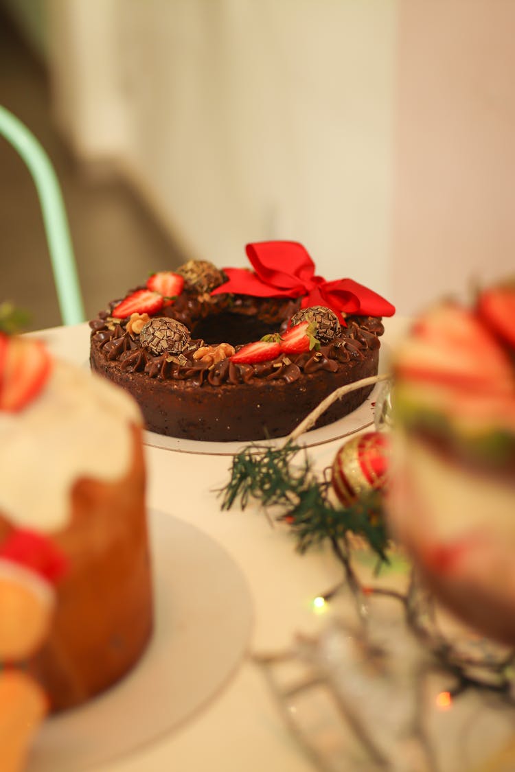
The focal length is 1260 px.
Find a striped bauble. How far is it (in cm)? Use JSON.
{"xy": [360, 466], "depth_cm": 76.4}
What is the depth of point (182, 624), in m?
0.70
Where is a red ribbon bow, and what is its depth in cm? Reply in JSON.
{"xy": [299, 281], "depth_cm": 104.7}
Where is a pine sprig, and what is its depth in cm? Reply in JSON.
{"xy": [302, 499], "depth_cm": 77.6}
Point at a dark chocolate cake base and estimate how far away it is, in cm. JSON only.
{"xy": [239, 400], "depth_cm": 90.9}
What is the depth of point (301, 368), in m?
0.92
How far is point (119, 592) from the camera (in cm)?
64.5
